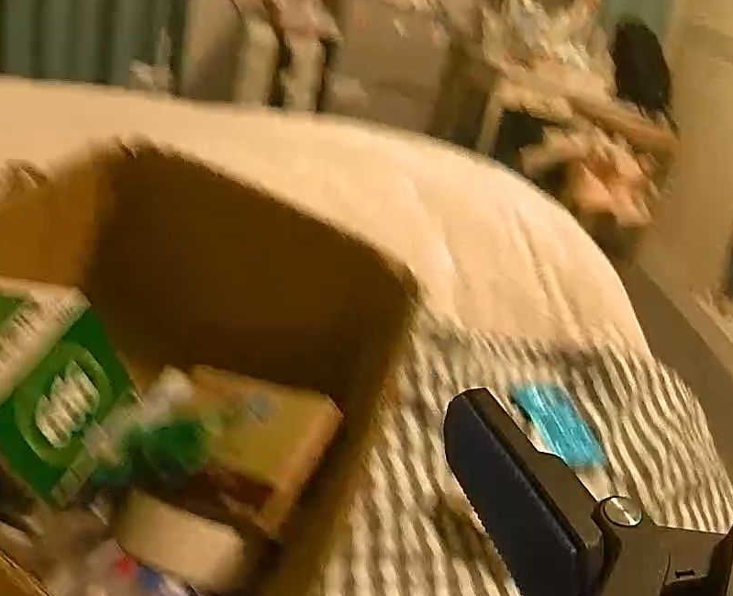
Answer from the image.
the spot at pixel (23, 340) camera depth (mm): 227
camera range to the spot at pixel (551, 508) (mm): 84
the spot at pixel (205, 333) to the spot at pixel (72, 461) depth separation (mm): 161
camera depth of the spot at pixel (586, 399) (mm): 522
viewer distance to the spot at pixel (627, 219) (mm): 1751
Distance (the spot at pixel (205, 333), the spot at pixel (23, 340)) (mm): 184
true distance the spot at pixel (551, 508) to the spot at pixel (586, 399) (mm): 482
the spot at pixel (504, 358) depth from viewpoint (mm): 531
